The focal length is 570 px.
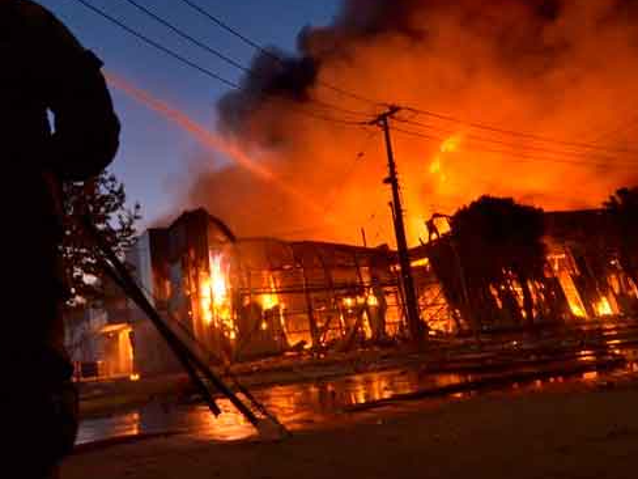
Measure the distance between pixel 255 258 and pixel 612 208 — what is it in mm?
25052

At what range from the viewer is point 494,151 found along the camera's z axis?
5136 cm

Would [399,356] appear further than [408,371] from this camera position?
Yes

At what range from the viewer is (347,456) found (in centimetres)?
381

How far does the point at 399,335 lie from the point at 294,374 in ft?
52.8

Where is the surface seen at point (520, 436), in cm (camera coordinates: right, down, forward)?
(131, 127, 391)

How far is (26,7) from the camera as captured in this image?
4.75 ft

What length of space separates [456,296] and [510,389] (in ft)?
90.5

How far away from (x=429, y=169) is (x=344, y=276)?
858 inches

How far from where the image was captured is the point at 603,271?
1432 inches

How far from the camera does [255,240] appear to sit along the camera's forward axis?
28.6 meters

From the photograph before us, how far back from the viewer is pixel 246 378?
1547cm

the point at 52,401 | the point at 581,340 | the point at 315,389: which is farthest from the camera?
the point at 581,340

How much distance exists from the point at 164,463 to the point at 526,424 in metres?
2.65

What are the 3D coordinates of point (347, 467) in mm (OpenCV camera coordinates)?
(155, 1323, 3447)

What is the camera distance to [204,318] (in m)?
24.9

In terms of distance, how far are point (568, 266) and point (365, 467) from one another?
36.3 m

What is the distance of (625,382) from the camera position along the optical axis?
6.65m

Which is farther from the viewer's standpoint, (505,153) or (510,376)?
(505,153)

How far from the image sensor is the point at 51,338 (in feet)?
3.95

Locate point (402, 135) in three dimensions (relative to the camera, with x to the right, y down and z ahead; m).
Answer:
(7.34, -9.34, 50.95)

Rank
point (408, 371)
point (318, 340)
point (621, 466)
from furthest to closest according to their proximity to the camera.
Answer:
point (318, 340)
point (408, 371)
point (621, 466)

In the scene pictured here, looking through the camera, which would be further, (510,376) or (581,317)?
(581,317)
